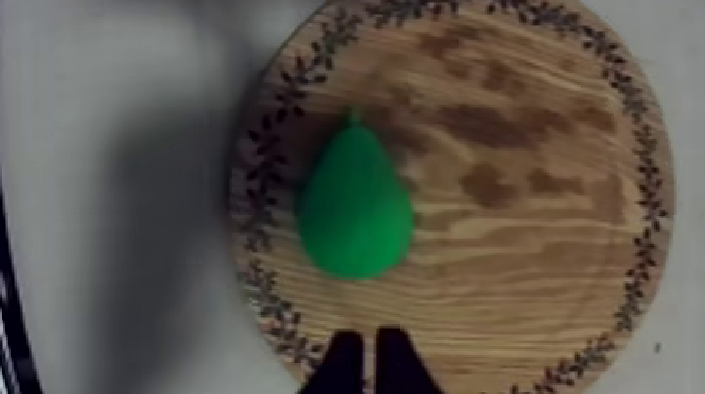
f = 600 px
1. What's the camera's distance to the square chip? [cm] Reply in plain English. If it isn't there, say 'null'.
null
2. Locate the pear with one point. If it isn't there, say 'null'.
column 356, row 209
